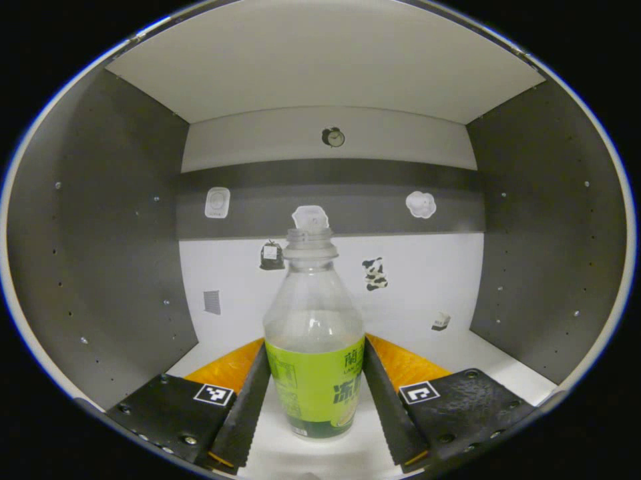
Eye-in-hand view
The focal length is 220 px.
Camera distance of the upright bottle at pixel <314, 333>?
10.3 centimeters
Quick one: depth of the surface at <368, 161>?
27.7 centimeters
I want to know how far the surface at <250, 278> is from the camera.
27.7 centimeters
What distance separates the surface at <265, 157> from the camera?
27.0 centimeters
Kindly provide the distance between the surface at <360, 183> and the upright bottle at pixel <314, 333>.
23.3 centimeters
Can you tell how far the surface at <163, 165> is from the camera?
22.7 centimeters
